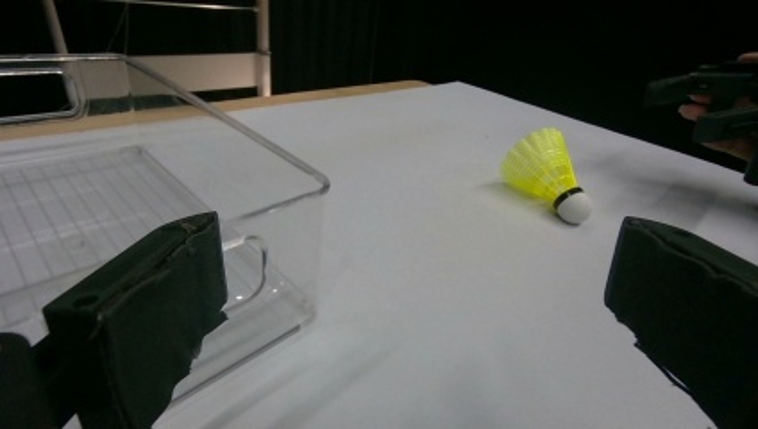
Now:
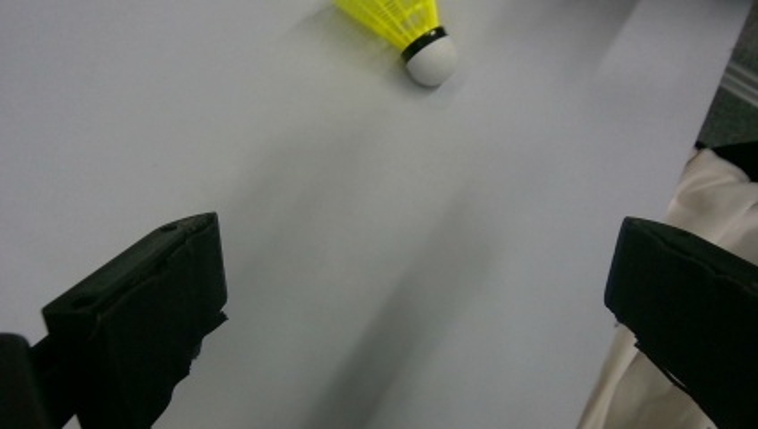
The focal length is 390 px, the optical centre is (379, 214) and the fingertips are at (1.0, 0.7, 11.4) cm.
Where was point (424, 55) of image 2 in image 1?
[571, 200]
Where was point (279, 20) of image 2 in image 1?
[466, 183]
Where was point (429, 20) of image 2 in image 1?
[571, 184]
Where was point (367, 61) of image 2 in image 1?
[526, 208]
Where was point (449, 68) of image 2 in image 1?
[587, 211]
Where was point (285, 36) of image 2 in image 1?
[467, 191]
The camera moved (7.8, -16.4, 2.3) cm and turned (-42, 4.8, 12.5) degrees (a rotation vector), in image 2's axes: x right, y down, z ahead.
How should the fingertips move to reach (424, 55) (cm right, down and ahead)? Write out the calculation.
In image 1: (571, 200)
Lens distortion: small
Without the rotation = (571, 200) rotated by (42, -4.8, -12.5) degrees = (554, -217)
Disparity in y = -217 - 55 = -272 px
Pixels from centre = -217 - 214 = -431 px
Depth = (focal length · move down - pixels from centre · move ahead) / disparity = (390 · (-16.4) - (-431) · 2.3) / (-272) = (-6396 - (-991.3)) / (-272) = -5404.7 / (-272) = 19.9 cm
Right of the camera = (x - centre x) · depth / focal length = (424 - 379) · 19.9 / 390 = 2.3 cm
Down from the camera = (y - centre y) · depth / focal length = (55 - 214) · 19.9 / 390 = -8.1 cm
Offset = (right, down, depth) - fingertips = (2.3, -8.1, 19.9) - (1.0, 0.7, 11.4) = (1.3, -8.8, 8.5) cm
If I closed now, would that point be between the fingertips? no
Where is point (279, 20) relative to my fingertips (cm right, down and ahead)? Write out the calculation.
In image 1: (466, 183)
Lens distortion: small
Without the rotation = (466, 183) rotated by (42, -4.8, -12.5) degrees = (409, -218)
Disparity in y = -218 - 20 = -238 px
Pixels from centre = -218 - 214 = -432 px
Depth = (focal length · move down - pixels from centre · move ahead) / disparity = (390 · (-16.4) - (-432) · 2.3) / (-238) = (-6396 - (-993.6)) / (-238) = -5402.4 / (-238) = 22.7 cm
Right of the camera = (x - centre x) · depth / focal length = (279 - 379) · 22.7 / 390 = -5.8 cm
Down from the camera = (y - centre y) · depth / focal length = (20 - 214) · 22.7 / 390 = -11.3 cm
Offset = (right, down, depth) - fingertips = (-5.8, -11.3, 22.7) - (1.0, 0.7, 11.4) = (-6.8, -12.0, 11.3) cm
If I closed now, would that point be between the fingertips? no
